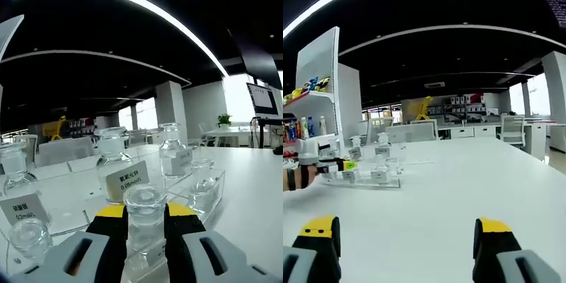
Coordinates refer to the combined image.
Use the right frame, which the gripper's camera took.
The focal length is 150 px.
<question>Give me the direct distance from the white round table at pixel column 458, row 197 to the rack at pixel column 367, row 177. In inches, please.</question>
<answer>The distance is about 10.7 inches.</answer>
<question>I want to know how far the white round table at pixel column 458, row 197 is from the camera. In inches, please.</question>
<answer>It's roughly 13.3 inches from the lens.</answer>
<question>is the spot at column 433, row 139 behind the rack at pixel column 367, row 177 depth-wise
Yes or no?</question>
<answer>yes</answer>
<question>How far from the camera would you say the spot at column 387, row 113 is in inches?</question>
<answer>About 218.8 inches.</answer>
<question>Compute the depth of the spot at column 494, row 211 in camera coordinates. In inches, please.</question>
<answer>Estimated at 10.2 inches.</answer>
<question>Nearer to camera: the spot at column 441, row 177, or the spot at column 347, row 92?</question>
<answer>Going with the spot at column 441, row 177.</answer>
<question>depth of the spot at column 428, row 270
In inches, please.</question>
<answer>The camera is 5.6 inches from the spot at column 428, row 270.</answer>
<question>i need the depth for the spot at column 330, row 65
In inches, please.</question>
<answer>Somewhere near 43.1 inches.</answer>
